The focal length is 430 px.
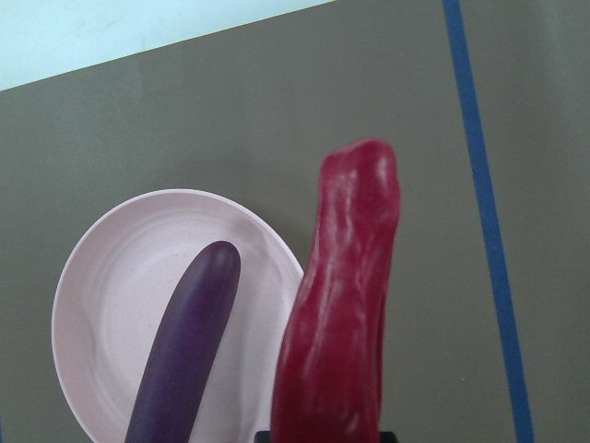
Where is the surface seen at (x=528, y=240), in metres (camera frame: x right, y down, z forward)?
(0.144, 0.011, 0.264)

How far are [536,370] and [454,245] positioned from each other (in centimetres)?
8.9

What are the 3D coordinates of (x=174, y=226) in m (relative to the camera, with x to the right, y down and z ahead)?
(-0.088, 0.002, 0.312)

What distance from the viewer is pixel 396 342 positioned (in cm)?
28.1

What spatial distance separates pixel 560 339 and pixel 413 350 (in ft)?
0.285

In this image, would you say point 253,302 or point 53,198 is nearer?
point 253,302

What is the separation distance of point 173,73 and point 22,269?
0.207 m

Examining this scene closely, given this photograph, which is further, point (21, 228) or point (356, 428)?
point (21, 228)

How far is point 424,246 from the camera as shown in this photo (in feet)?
0.914

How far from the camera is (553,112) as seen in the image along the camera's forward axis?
0.862ft

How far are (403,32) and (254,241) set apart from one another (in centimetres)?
17.2

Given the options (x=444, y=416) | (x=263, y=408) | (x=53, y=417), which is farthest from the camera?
(x=53, y=417)

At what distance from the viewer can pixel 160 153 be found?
1.073 ft

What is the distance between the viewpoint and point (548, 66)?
26.4 centimetres

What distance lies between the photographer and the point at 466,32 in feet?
0.906

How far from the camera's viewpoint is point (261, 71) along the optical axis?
12.17 inches

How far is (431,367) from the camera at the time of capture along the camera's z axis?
0.276 m

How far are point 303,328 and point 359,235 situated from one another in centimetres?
3.6

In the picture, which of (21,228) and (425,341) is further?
(21,228)

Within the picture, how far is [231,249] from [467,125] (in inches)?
6.80

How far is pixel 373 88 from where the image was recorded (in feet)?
0.949

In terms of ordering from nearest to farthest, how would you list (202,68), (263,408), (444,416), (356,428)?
(356,428) < (444,416) < (263,408) < (202,68)

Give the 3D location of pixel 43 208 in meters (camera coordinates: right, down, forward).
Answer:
(-0.208, -0.013, 0.353)
